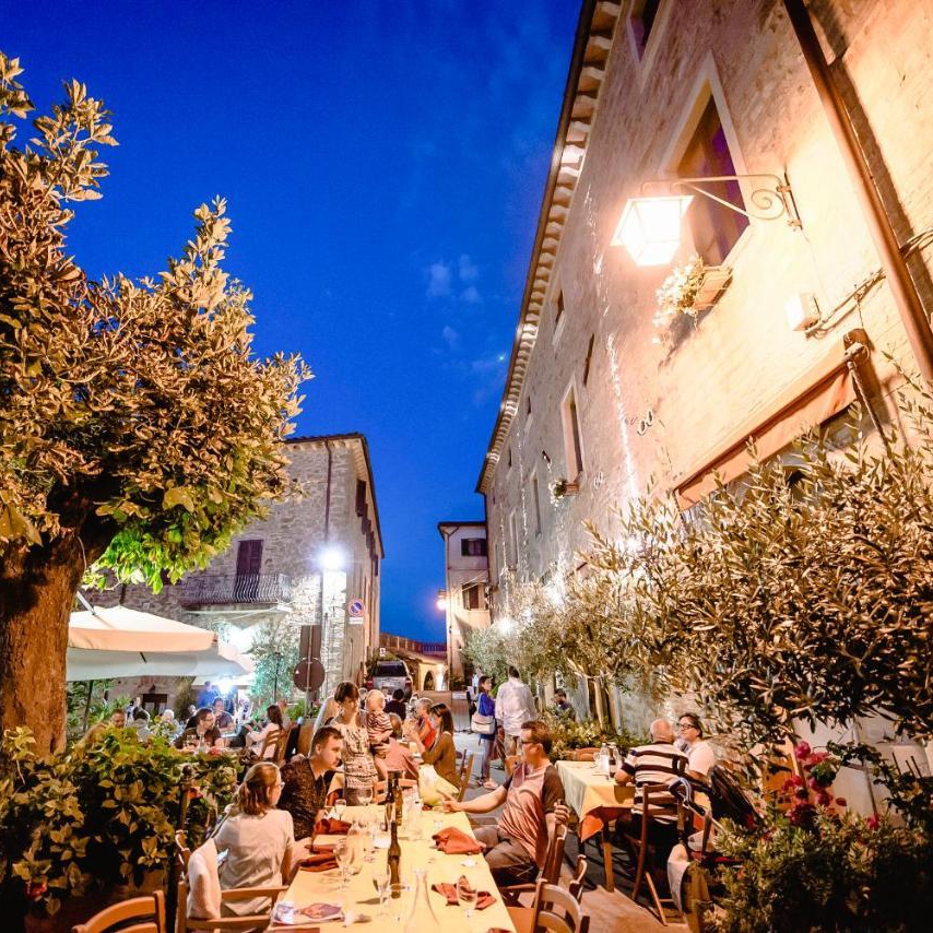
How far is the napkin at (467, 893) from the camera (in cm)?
334.2
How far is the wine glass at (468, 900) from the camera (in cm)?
336.0
